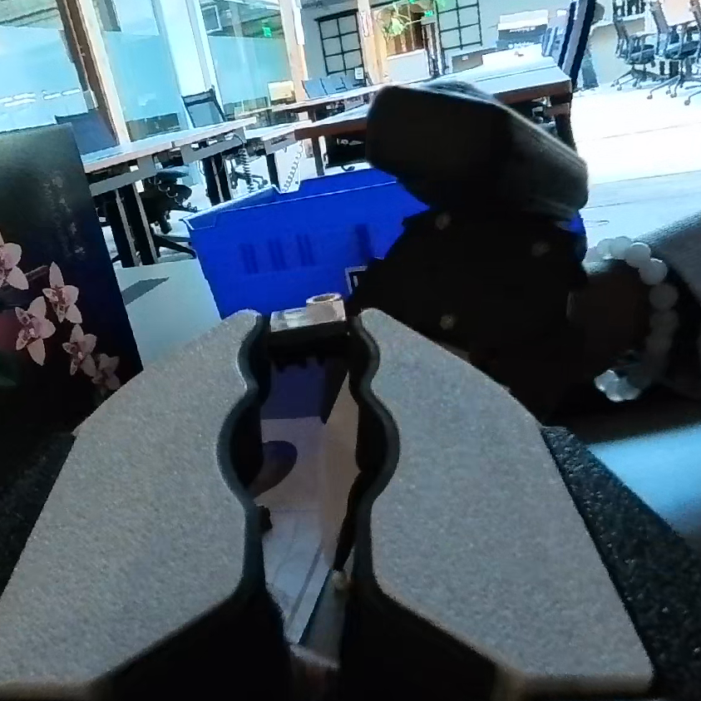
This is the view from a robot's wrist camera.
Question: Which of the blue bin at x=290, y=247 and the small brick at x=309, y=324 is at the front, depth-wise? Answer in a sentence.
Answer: Out of the blue bin at x=290, y=247 and the small brick at x=309, y=324, closest to the camera is the small brick.

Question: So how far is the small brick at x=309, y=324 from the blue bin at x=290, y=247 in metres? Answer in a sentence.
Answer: As the crow flies, the small brick at x=309, y=324 to the blue bin at x=290, y=247 is 0.38 m.

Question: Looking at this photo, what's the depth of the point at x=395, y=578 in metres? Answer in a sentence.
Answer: The depth of the point at x=395, y=578 is 0.07 m.

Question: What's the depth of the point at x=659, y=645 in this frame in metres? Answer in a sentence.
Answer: The point at x=659, y=645 sits 0.07 m from the camera.

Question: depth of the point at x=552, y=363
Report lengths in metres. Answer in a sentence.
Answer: The distance between the lens and the point at x=552, y=363 is 0.24 m.

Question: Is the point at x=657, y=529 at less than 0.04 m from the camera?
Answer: no

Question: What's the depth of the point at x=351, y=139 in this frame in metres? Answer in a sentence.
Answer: The distance from the camera to the point at x=351, y=139 comes out to 1.97 m.

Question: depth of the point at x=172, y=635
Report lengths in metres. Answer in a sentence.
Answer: The point at x=172, y=635 appears at a camera distance of 0.07 m.

